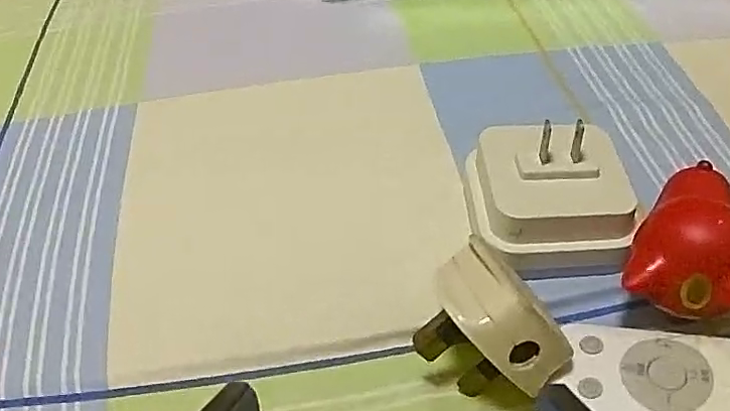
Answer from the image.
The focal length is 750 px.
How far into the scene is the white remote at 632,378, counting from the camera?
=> 23.2 centimetres
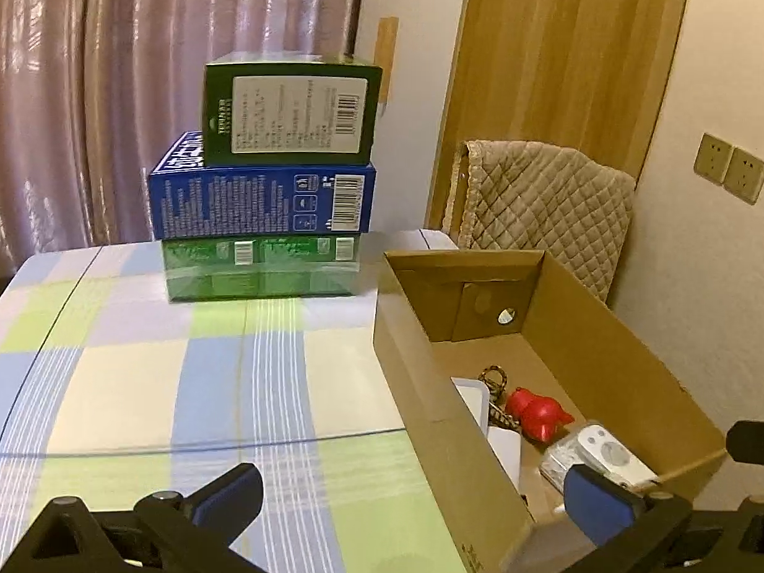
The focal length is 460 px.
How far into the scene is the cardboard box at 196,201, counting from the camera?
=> 49.0 centimetres
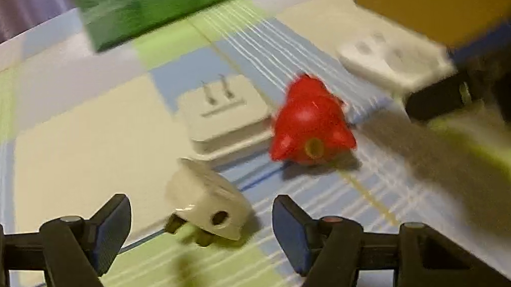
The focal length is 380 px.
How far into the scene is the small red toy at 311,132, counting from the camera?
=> 21.0 centimetres
